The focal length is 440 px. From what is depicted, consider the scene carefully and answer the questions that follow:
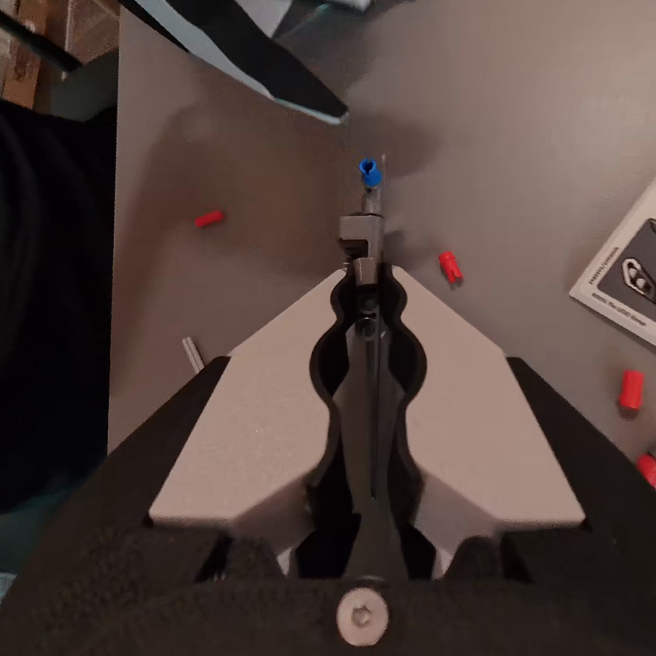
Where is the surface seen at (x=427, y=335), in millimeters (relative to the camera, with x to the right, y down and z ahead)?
(24, 1, 98)

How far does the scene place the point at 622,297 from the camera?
0.383 ft

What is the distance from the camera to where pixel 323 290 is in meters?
0.117

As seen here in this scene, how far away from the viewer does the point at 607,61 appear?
5.20 inches

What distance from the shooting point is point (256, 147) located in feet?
0.702

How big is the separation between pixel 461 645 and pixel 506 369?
0.053 metres

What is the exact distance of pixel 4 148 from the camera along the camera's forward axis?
0.335 metres

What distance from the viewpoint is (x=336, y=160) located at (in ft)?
0.611

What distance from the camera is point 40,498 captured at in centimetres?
39.0

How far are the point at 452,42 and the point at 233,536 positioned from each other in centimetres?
18.5

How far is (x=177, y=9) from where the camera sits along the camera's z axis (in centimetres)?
14.7

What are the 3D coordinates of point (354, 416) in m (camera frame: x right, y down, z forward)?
(0.011, 0.031, 0.160)

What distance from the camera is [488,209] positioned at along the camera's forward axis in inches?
5.74

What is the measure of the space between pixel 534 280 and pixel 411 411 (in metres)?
0.080

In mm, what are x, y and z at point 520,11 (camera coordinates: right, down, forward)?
(72, -117, 151)
